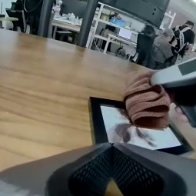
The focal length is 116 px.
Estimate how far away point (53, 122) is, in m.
0.134
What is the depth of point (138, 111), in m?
0.156
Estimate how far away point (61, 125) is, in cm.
13.4
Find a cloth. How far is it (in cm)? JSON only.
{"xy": [147, 103], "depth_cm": 15.3}
